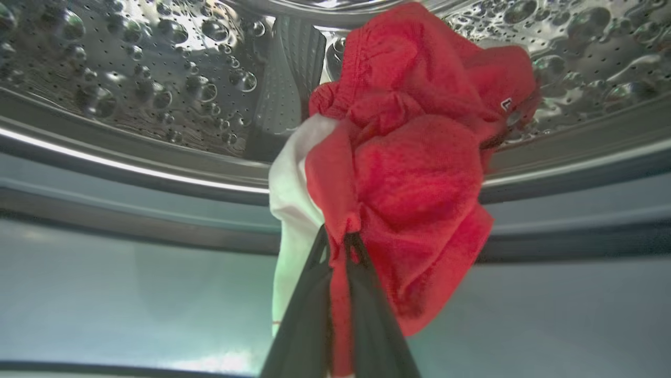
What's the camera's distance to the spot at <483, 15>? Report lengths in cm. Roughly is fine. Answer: Close to 25 centimeters.
